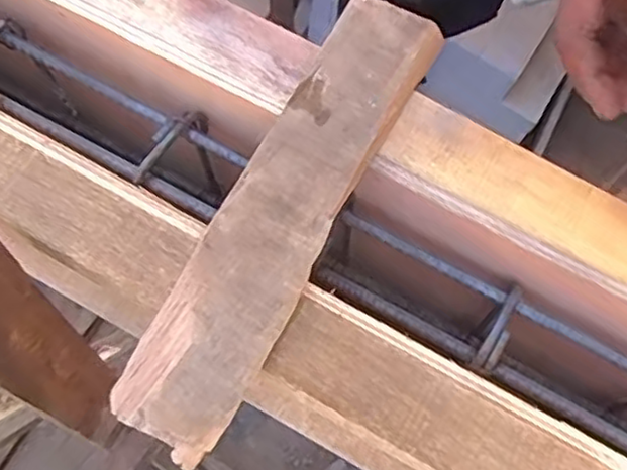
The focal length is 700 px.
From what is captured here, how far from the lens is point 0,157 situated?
492mm

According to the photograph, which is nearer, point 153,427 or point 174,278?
point 153,427

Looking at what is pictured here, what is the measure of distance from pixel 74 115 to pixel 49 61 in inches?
6.24

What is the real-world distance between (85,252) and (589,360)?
1.428 feet

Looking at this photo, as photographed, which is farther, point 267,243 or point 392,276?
point 392,276

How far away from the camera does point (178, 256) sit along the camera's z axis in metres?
0.473

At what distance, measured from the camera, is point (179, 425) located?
16.60 inches

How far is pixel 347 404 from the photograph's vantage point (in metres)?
0.447

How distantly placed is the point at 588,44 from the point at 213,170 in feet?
1.352

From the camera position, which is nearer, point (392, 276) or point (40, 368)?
point (40, 368)

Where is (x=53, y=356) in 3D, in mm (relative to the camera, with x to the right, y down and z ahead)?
(-195, 91, 524)

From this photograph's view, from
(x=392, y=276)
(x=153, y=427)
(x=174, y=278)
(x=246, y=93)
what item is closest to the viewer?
(x=153, y=427)

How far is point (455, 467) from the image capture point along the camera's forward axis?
1.431ft

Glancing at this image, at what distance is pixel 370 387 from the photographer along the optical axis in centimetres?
45.1

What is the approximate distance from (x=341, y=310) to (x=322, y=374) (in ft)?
0.147

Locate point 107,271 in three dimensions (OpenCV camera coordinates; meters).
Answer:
(-0.138, 0.025, 0.469)

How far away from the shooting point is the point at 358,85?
1.643ft

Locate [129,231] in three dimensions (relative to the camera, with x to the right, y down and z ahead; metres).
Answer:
(-0.126, -0.002, 0.479)

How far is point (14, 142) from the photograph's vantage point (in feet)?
1.621

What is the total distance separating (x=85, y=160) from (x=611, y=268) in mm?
376

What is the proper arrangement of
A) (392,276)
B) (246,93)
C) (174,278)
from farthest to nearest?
(392,276) → (246,93) → (174,278)

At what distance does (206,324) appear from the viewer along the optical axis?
443mm

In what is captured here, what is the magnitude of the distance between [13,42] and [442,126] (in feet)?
1.187
